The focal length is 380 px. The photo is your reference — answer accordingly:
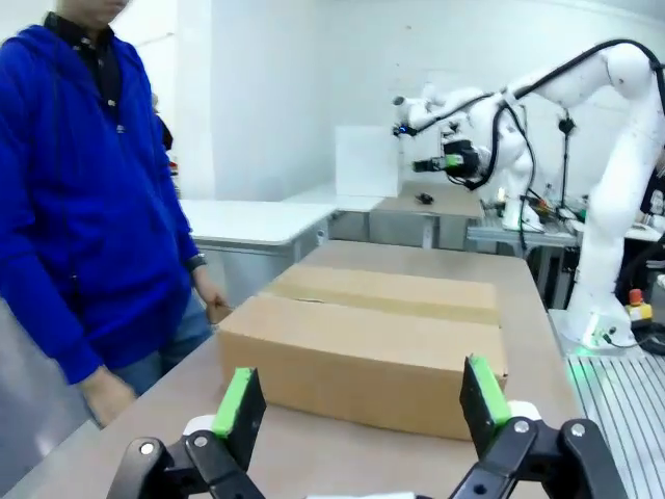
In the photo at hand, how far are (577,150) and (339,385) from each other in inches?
121.68

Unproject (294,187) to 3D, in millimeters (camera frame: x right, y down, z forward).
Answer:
(-286, -512, 2829)

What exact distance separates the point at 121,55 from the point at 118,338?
50.6 cm

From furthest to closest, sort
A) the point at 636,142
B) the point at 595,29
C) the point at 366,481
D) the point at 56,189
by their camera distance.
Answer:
the point at 595,29, the point at 636,142, the point at 56,189, the point at 366,481

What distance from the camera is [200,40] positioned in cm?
173.7

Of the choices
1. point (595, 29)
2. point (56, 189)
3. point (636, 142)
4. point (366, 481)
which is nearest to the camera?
point (366, 481)

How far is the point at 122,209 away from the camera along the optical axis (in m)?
0.554

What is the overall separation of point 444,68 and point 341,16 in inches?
39.38

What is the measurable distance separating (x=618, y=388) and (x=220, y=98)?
6.989 feet

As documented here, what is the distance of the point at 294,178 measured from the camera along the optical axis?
2812 mm

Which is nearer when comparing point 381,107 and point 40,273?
point 40,273

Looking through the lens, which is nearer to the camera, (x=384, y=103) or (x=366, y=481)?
(x=366, y=481)

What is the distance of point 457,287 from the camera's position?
55.6 cm

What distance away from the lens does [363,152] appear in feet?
7.081

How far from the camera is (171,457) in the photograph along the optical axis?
9.1 cm

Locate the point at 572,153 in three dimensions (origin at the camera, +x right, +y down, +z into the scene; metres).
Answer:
(1.959, -0.831, 2.574)

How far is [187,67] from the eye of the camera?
1.812 metres

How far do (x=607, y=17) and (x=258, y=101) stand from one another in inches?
118.37

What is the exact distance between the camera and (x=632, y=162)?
584 millimetres

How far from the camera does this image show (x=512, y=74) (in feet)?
8.501

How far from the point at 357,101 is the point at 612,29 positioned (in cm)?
242.3

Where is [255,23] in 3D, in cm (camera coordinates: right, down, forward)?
(-48.7, -146.1, 203.7)

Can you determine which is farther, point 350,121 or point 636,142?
point 350,121
